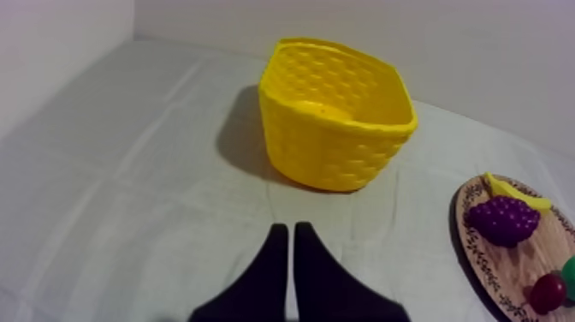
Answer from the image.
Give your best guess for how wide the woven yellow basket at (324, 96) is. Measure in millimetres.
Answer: Edge to edge, the woven yellow basket at (324, 96) spans 170 millimeters.
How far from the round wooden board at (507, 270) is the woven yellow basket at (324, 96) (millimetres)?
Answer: The woven yellow basket at (324, 96) and the round wooden board at (507, 270) sit about 404 millimeters from each other.
